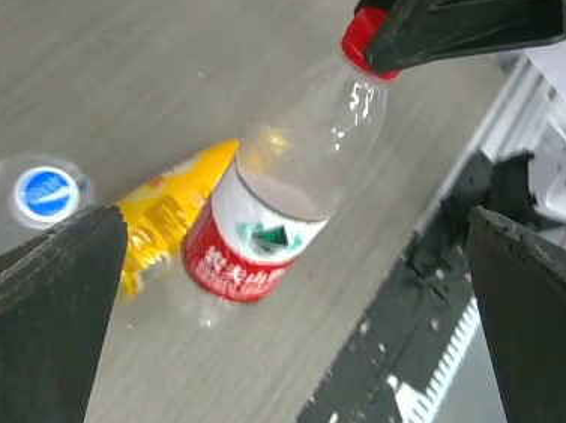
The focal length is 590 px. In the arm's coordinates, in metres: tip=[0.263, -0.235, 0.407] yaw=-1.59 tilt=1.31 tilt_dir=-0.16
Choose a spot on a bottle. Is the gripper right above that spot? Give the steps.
Bottle: at (301, 156)
Spot straight below the gripper: (68, 330)
Gap right in the image ~ 0.056 m
Gap up in the image ~ 0.060 m
Image right, in the arm's axes = (cos(yaw), sin(yaw)) = (cos(-1.59), sin(-1.59)) = (-0.019, -1.000)
Image up, in the arm's axes = (-sin(yaw), cos(yaw)) = (1.000, -0.019)
Move = gap right * image right + gap up * image up = 0.056 * (-0.019, -1.000) + 0.060 * (1.000, -0.019) = (0.059, -0.057) m
Goal = tip + move = (0.263, -0.235) + (0.059, -0.057) = (0.322, -0.292) m
Length of the move = sqrt(0.059**2 + (-0.057)**2) = 0.082 m
Lined up (within 0.02 m)? 0.082 >= 0.02, so no
